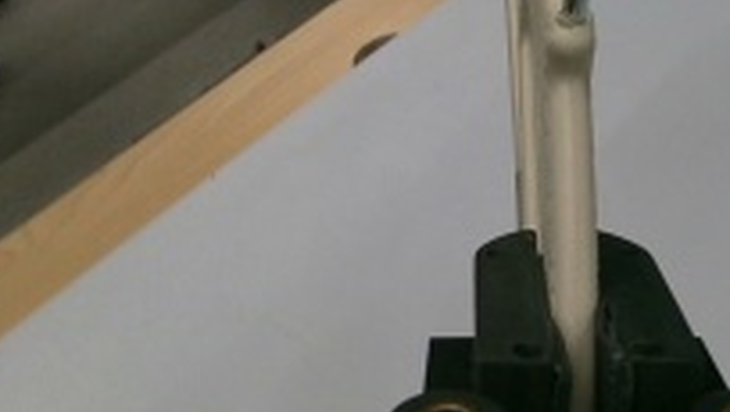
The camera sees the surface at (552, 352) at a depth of 78 millimetres.
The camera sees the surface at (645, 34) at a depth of 435 millimetres.
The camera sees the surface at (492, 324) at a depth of 84 millimetres.
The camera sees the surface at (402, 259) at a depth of 375 millimetres.
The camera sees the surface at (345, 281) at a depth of 376 millimetres.
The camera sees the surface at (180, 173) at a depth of 495 millimetres.
